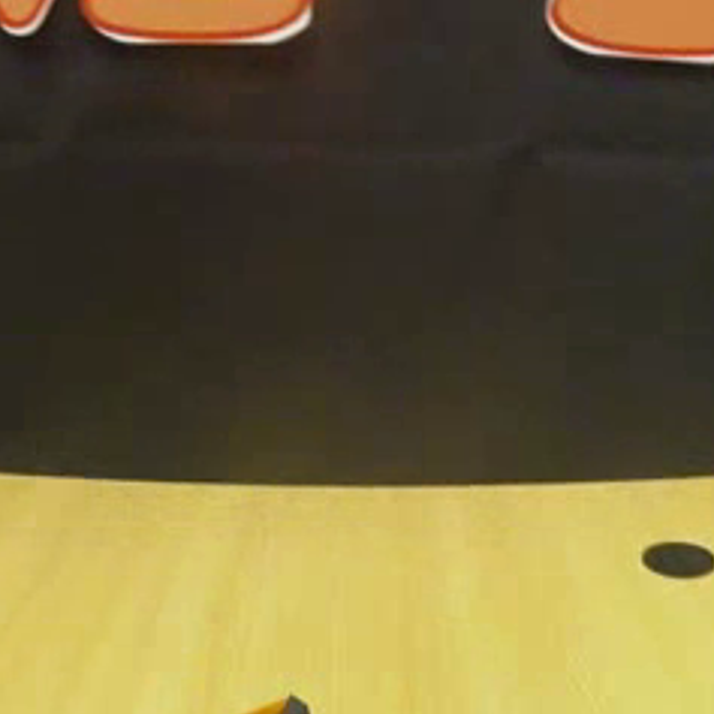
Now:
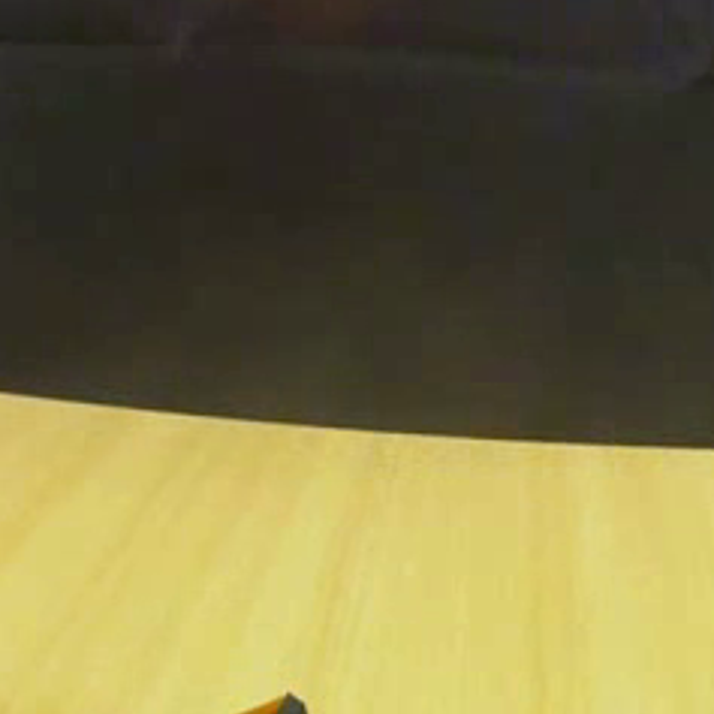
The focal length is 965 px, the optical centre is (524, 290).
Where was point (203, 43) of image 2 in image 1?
[75, 139]
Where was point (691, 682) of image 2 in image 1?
[554, 695]
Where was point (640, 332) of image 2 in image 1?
[482, 381]
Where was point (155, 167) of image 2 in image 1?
[35, 251]
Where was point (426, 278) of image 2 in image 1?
[284, 342]
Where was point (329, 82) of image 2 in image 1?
[187, 169]
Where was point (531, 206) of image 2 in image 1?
[374, 272]
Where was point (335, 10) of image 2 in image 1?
[190, 104]
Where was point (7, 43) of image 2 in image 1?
out of view
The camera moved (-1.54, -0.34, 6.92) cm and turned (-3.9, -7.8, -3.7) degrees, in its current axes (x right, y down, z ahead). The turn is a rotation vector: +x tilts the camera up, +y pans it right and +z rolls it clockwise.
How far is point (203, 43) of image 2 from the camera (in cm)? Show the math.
In image 1: (75, 139)
Lens distortion: too large to triangulate
Depth by eye ≈ 55.5 cm
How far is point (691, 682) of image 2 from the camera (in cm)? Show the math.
In image 1: (554, 695)
Lens distortion: too large to triangulate
Depth by eye ≈ 44.6 cm
